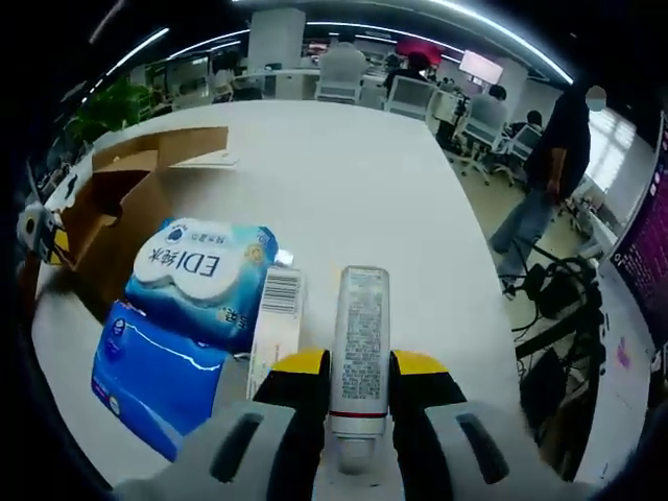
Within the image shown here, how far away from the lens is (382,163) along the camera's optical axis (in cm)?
39.3

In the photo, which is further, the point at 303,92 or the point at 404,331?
the point at 303,92

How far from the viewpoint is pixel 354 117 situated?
1.954 feet

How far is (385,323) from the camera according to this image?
10.0 cm

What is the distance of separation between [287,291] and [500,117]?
8.594 feet

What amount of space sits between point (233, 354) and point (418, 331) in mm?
156

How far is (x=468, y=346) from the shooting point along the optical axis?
183 millimetres

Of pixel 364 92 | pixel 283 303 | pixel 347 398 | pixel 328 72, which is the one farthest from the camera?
pixel 364 92

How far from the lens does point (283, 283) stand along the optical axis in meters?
0.130

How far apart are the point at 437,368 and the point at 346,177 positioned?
31.1 cm

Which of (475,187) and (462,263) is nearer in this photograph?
(462,263)

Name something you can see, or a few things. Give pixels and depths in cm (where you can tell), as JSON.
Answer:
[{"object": "potted plant", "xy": [110, 104]}, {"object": "standing person", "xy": [547, 176]}, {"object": "white tube", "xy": [359, 355], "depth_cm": 8.9}, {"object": "white table", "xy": [346, 176], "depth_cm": 33.9}, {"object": "narrow barcoded carton", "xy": [275, 318], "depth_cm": 11.5}]

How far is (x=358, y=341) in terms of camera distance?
94mm

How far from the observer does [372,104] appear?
2182 millimetres

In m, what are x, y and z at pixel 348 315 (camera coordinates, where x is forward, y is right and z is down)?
(0.102, -0.001, 0.029)

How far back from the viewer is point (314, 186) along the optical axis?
310 mm

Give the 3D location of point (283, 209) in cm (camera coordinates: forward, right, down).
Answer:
(26.9, -8.7, -5.8)

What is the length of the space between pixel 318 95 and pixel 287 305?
261.6cm
